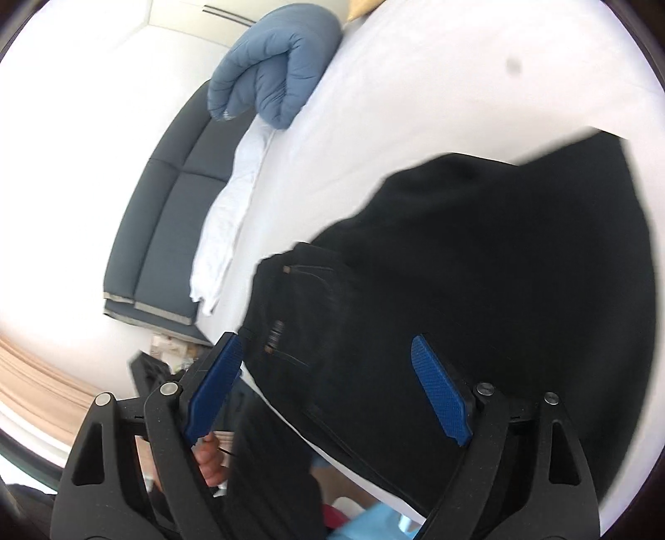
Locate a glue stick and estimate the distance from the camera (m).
No glue stick in view.
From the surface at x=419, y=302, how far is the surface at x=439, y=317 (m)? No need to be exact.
0.02
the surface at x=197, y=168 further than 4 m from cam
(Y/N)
N.
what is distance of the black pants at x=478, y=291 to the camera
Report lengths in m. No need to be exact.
0.15
